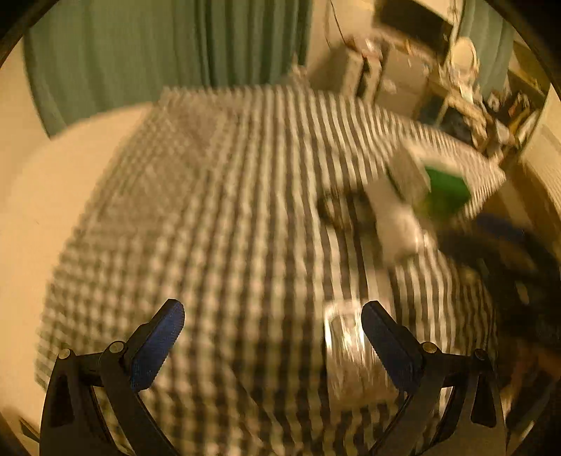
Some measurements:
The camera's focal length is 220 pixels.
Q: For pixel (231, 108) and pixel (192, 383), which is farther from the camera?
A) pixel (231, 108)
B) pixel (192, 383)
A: A
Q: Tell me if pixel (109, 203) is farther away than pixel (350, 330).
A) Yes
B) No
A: A
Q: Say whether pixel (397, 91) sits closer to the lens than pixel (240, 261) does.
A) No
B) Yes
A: A
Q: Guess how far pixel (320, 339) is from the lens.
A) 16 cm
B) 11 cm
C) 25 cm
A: A
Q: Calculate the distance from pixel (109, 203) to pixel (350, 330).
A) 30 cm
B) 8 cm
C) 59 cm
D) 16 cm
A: A
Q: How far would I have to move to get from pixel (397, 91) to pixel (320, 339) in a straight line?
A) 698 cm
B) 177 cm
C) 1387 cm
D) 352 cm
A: B
